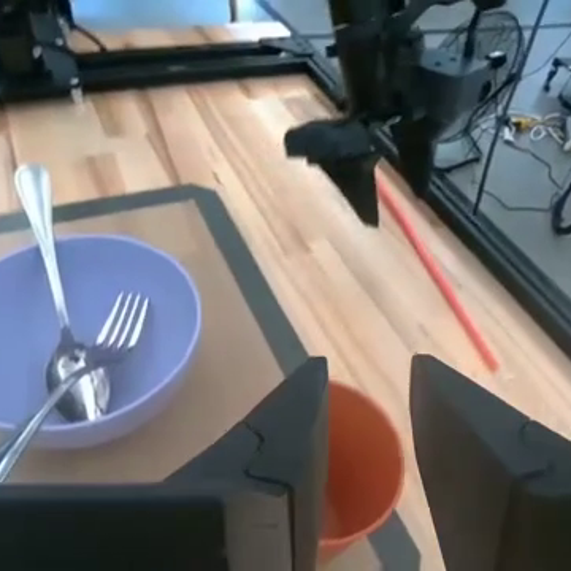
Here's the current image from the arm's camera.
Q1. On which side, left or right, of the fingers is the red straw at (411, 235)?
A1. Right.

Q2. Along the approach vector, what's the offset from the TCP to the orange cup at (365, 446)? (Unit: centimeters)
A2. 12.7 centimeters.

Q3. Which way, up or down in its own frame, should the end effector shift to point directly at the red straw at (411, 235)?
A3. Down.

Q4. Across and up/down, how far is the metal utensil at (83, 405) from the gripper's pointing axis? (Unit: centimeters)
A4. Left 16.0 centimeters, then down 12.4 centimeters.

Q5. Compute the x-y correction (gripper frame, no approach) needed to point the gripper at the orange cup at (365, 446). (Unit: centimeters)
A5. Right 1.1 centimeters, then down 11.7 centimeters.

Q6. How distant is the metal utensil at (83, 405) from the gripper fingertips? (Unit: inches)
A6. 10.5 inches.

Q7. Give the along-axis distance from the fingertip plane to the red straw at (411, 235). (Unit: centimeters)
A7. 41.6 centimeters.

